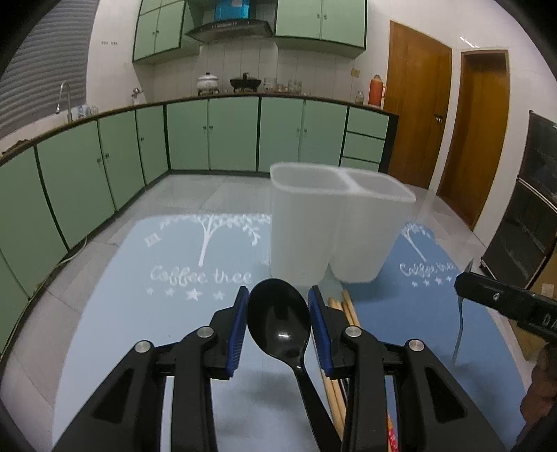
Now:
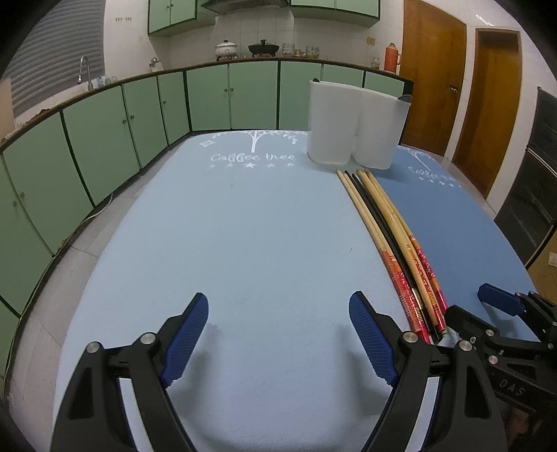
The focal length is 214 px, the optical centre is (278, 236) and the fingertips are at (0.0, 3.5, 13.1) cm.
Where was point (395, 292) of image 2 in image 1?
out of view
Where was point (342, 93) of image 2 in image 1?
[317, 198]
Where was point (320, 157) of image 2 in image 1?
[285, 274]
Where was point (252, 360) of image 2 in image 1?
out of view
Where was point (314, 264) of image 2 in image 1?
out of view
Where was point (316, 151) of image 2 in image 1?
[280, 265]
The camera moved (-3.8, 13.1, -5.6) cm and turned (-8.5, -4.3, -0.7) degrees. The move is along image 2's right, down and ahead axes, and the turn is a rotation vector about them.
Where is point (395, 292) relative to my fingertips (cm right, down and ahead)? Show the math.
In image 1: out of view, so can't triangulate
Depth ≈ 14.9 cm
Right of the camera ≈ 9.4 cm
Down from the camera ≈ 4.5 cm
From the fingertips = (right, down, depth) - fingertips = (9.4, 4.5, 14.9) - (0.0, 3.5, 13.1) = (9.4, 1.0, 1.8) cm
Between the fingers? no
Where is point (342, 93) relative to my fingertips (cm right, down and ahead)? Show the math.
In image 1: (317, 198)
Lens distortion: too large to triangulate
Depth ≈ 22.0 cm
Right of the camera ≈ 8.3 cm
Down from the camera ≈ -18.4 cm
From the fingertips = (right, down, depth) - fingertips = (8.3, -18.4, 22.0) - (0.0, 3.5, 13.1) = (8.3, -21.9, 8.9) cm
Between the fingers? no
